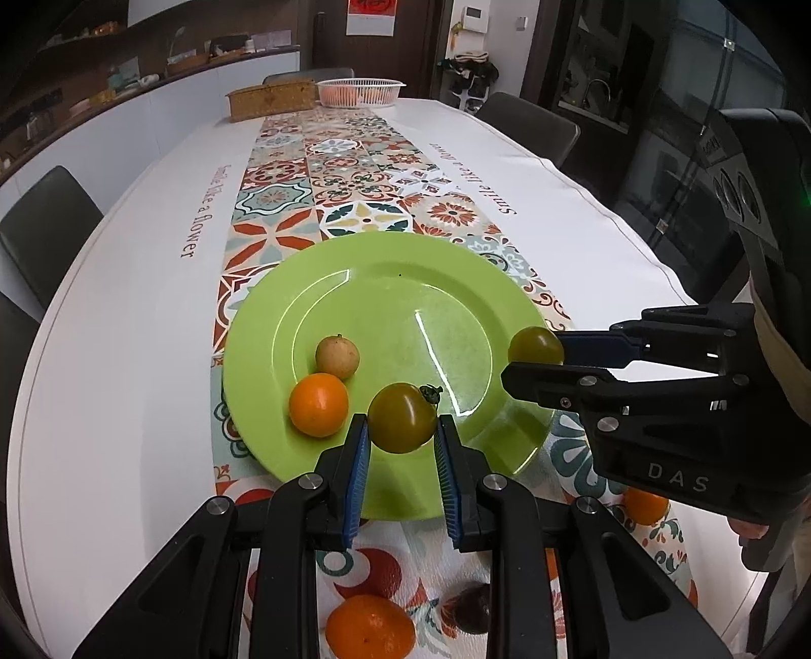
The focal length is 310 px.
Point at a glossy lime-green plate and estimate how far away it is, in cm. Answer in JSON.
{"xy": [406, 284], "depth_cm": 24.1}
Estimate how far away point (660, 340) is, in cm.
11.1
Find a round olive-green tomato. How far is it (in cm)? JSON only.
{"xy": [402, 417], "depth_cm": 10.9}
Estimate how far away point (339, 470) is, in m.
0.084
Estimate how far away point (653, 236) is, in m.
0.975
